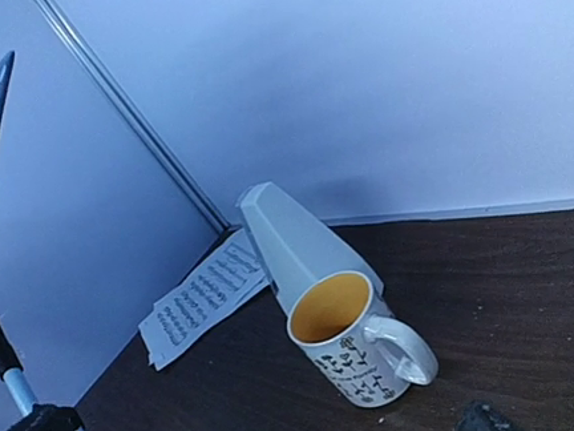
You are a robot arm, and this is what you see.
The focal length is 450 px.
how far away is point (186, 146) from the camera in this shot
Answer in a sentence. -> From the lens, point (186, 146) is about 901 millimetres away.
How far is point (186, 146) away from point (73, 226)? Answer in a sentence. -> The distance separating point (186, 146) and point (73, 226) is roughly 282 millimetres.
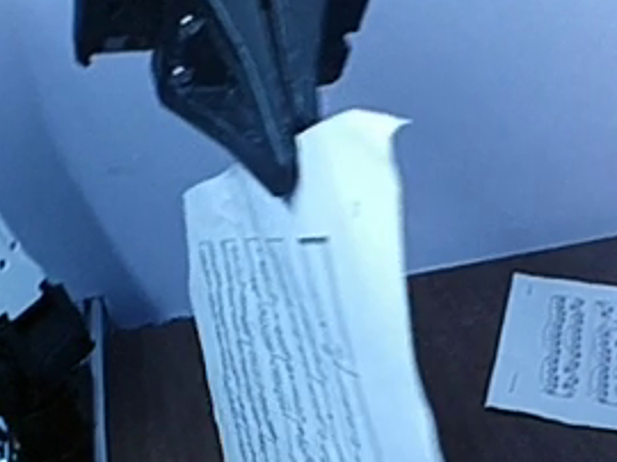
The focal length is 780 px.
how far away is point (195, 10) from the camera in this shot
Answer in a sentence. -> From the lens, point (195, 10) is about 222 millimetres away.
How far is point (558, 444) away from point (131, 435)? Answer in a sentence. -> The distance separating point (558, 444) and point (131, 435) is roughly 352 millimetres.
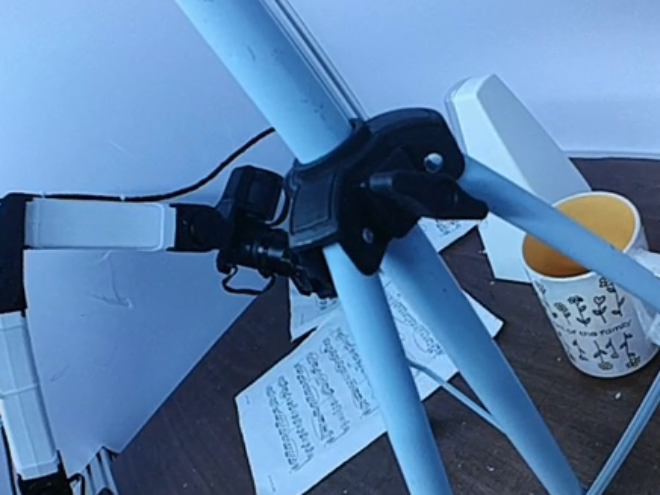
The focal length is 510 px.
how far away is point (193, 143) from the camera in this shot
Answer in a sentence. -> From the lens, point (193, 143) is about 790 millimetres away.
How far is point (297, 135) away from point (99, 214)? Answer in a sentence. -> The distance separating point (297, 135) and point (99, 214) is roughly 461 millimetres.
